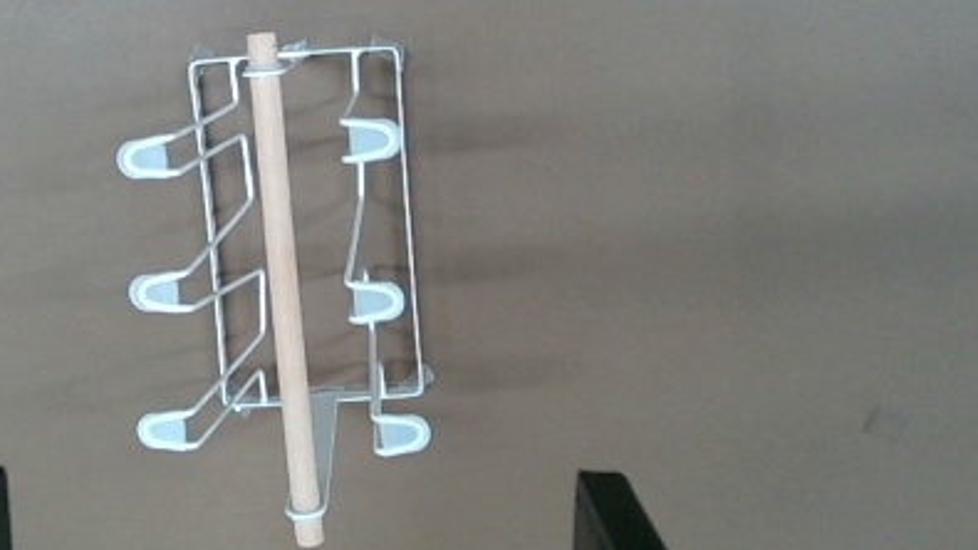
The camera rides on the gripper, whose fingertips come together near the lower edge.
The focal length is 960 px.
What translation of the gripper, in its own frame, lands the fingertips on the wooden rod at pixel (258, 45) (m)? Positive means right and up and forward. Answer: [-0.032, 0.093, 0.279]
